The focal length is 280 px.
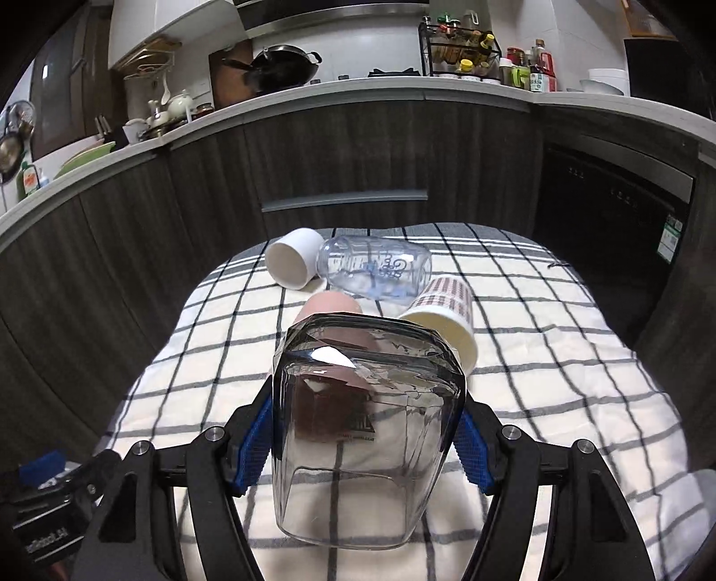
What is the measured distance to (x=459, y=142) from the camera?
0.725 meters

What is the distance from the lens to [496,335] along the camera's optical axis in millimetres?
257

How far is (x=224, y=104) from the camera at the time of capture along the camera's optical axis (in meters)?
1.049

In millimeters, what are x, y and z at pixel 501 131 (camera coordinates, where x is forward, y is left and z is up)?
(672, -447, 572)

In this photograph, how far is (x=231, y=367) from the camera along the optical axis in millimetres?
251

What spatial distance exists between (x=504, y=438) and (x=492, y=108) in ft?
3.097

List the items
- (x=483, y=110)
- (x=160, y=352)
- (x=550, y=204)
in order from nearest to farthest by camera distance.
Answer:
(x=160, y=352), (x=483, y=110), (x=550, y=204)

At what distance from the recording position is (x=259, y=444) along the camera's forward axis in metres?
0.080

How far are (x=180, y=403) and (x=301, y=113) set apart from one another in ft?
2.804

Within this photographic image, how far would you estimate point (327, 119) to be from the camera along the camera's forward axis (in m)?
0.710

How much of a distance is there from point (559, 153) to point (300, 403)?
36.07 inches

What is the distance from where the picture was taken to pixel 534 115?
607 mm

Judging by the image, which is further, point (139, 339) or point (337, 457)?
point (139, 339)

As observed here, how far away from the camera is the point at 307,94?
0.639 m

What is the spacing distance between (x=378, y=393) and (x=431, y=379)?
1.8 cm

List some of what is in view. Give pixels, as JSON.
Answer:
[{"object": "clear square glass cup", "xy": [367, 429]}]

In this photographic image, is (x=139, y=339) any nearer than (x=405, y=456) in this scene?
No

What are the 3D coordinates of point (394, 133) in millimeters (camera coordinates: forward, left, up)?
(729, -99, 543)
